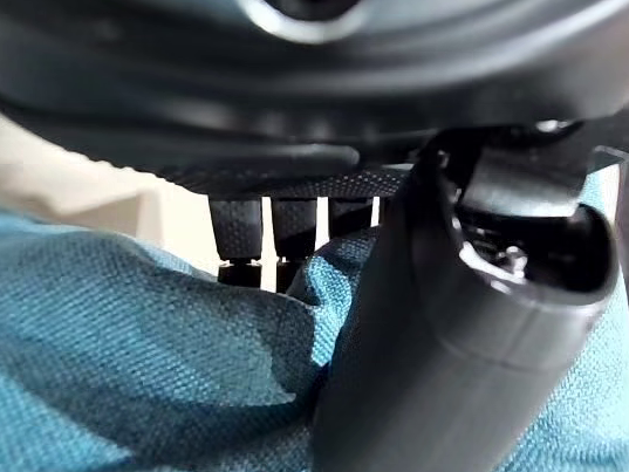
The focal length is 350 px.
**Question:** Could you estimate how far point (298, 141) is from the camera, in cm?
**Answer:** about 6.6 cm

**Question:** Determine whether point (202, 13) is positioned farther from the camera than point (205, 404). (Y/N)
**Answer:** N

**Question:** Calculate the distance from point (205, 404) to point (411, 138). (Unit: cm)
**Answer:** about 6.6 cm

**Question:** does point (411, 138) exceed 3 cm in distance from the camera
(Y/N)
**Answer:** Y

